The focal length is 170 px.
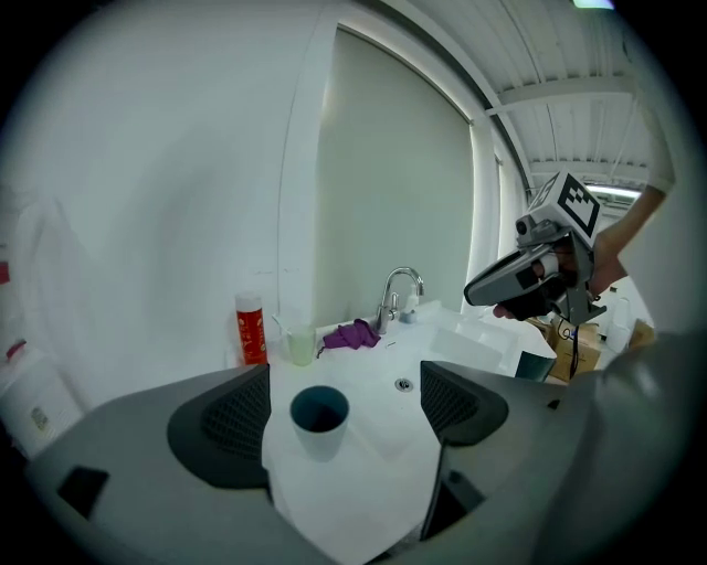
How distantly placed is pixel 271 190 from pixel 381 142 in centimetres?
64.8

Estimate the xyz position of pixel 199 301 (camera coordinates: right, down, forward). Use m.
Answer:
(-0.395, 0.050, 0.342)

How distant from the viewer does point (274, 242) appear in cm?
41.5

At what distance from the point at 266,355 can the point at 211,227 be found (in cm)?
35.2

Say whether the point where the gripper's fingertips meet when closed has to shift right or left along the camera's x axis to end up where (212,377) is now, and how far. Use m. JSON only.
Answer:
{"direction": "left", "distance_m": 0.062}

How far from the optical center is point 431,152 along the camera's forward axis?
2.846ft

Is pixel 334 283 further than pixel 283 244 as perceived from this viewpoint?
Yes

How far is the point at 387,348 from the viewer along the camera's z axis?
56.0 centimetres

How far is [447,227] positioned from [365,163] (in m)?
0.783

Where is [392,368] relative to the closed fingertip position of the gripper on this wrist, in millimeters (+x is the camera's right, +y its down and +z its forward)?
(131, 239, 414)

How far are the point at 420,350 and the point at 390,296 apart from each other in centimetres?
29.7

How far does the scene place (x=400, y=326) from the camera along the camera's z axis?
66.5cm

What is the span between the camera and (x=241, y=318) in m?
0.320

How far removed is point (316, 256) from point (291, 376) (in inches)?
17.07

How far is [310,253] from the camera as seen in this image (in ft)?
1.541

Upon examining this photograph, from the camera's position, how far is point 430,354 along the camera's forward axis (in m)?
0.667

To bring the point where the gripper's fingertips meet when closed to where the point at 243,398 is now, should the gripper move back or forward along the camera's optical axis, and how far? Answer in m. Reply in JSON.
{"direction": "back", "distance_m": 0.060}

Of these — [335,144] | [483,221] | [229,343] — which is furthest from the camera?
[483,221]

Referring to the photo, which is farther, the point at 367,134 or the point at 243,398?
the point at 367,134

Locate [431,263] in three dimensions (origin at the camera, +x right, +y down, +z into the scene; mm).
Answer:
(526, -129, 1037)

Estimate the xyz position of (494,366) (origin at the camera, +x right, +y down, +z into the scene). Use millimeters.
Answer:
(550, 327, 487)

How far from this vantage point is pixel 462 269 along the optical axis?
1340mm

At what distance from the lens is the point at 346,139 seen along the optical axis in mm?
593

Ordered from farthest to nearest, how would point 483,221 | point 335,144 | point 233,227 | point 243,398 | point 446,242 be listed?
point 483,221 > point 446,242 > point 335,144 > point 233,227 > point 243,398

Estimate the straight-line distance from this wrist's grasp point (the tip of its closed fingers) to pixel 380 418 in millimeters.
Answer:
384

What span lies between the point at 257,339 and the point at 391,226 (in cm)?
74.2
